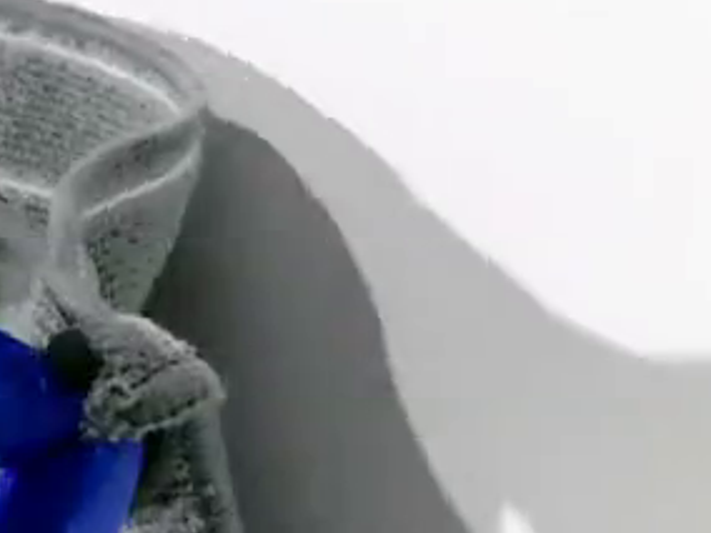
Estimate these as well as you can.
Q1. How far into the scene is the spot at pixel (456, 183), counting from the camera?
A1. 17.9 cm.

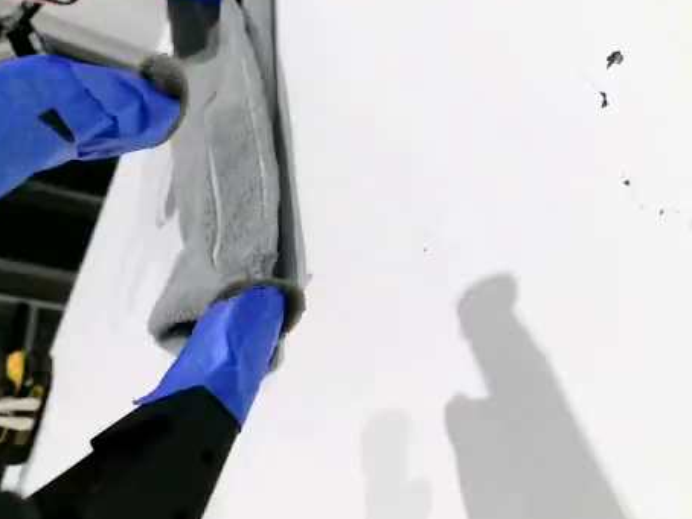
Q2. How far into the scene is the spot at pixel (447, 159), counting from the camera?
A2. 18.4 cm.

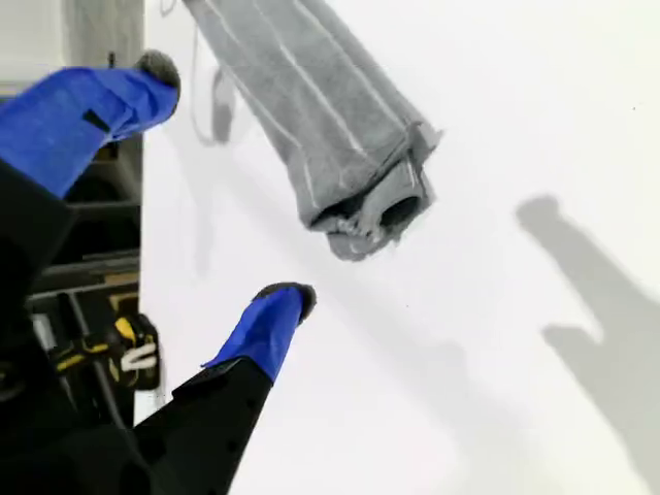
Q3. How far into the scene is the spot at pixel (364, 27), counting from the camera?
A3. 26.7 cm.

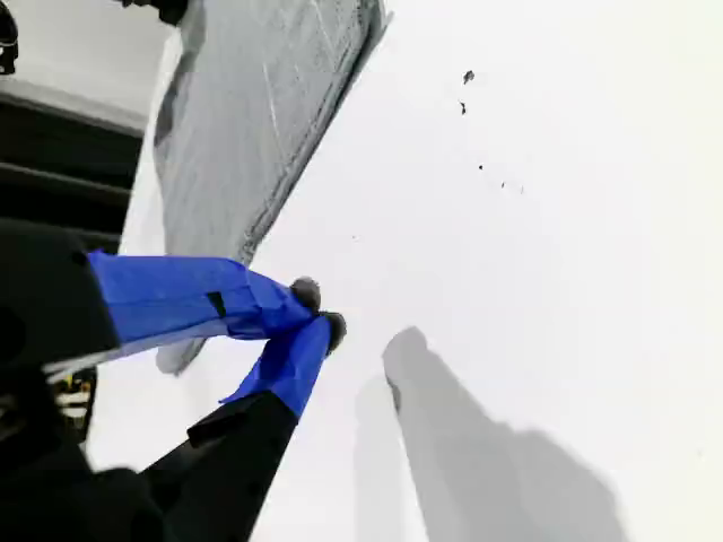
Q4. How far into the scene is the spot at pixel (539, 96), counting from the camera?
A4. 12.0 cm.

